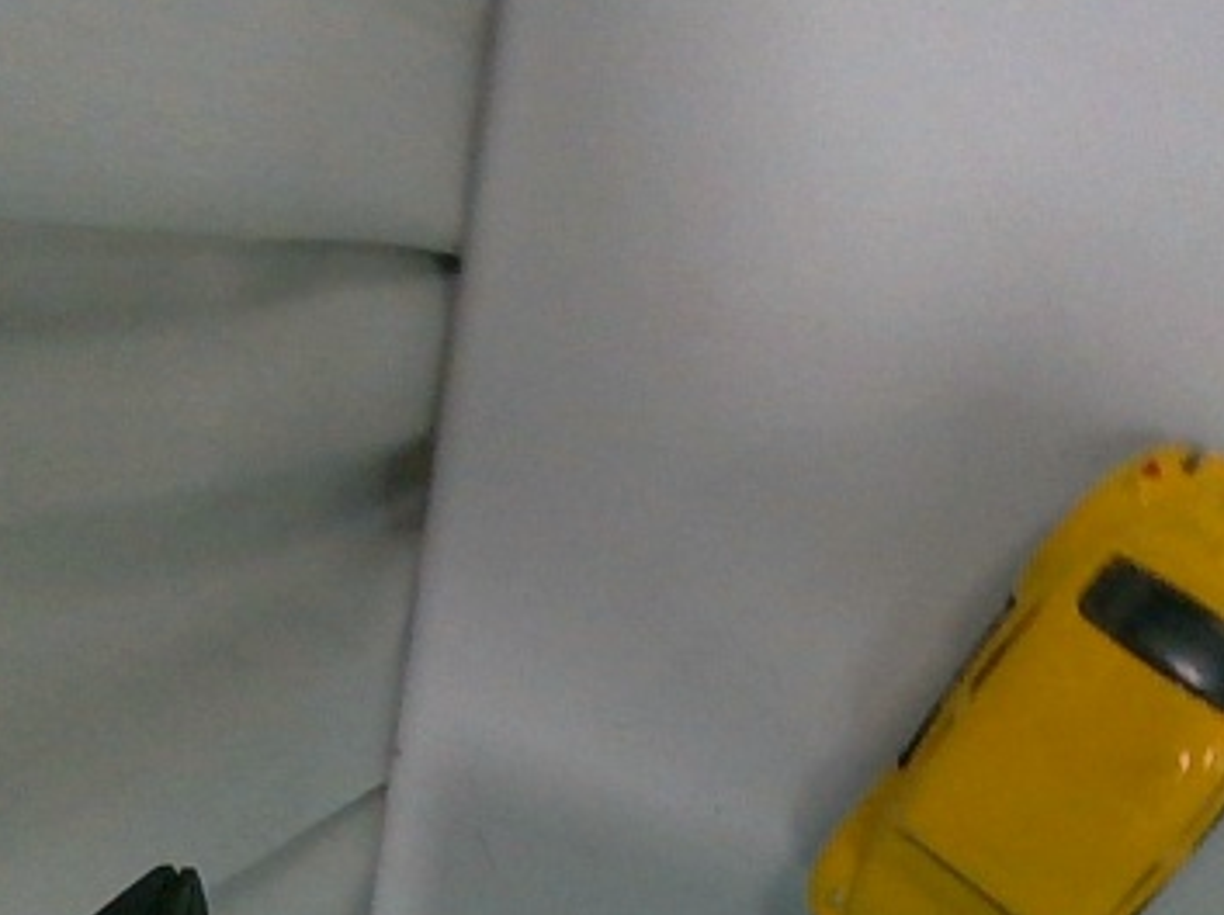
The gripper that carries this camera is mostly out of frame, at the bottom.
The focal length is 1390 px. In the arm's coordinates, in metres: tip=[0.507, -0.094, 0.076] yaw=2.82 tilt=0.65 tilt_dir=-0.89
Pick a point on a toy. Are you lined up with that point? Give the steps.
Toy: pixel (1100, 743)
Going straight down, the gripper lands at: (1094, 622)
Gap right in the picture ≈ 0.003 m
Gap up in the picture ≈ -0.017 m
Picture right, in the arm's axes = (cos(yaw), sin(yaw)) = (cos(2.82), sin(2.82)) = (-0.949, 0.316)
Picture up, in the arm's axes = (-sin(yaw), cos(yaw)) = (-0.316, -0.949)
Move = gap right × picture right + gap up × picture up = 0.003 × (-0.949, 0.316) + (-0.017) × (-0.316, -0.949) = (0.003, 0.017) m
New position = tip + move = (0.507, -0.094) + (0.003, 0.017) = (0.510, -0.077) m
Length of the move = √(0.003² + 0.017²) = 0.017 m
Lined up (within 0.02 m)? 0.017 < 0.02, so yes
